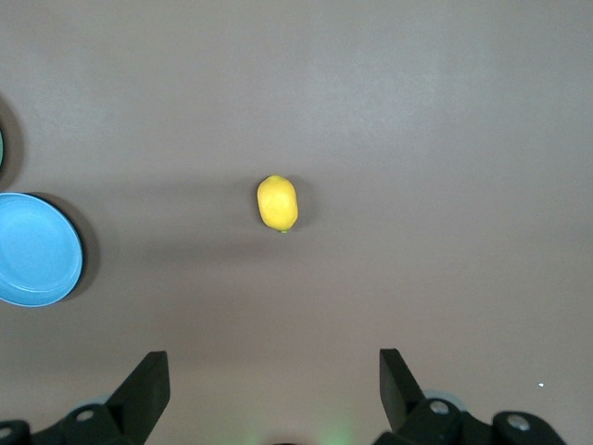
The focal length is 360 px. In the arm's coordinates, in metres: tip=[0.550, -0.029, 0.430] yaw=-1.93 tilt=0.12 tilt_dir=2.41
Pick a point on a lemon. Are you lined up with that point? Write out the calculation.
Lemon: at (276, 195)
Spot straight below the gripper: (300, 201)
Offset right in the image ≈ -0.034 m
Offset up in the image ≈ 0.018 m
Image right, in the arm's axes = (cos(yaw), sin(yaw)) = (cos(-1.93), sin(-1.93)) = (-0.352, -0.936)
Image up, in the arm's axes = (-sin(yaw), cos(yaw)) = (0.936, -0.352)
Move = offset right × image right + offset up × image up = -0.034 × (-0.352, -0.936) + 0.018 × (0.936, -0.352) = (0.029, 0.025) m
Target = tip + move = (0.550, -0.029) + (0.029, 0.025) = (0.579, -0.004) m
Length of the move = √(0.029² + 0.025²) = 0.038 m
Lined up (within 0.02 m)? 0.038 ≥ 0.02, so no
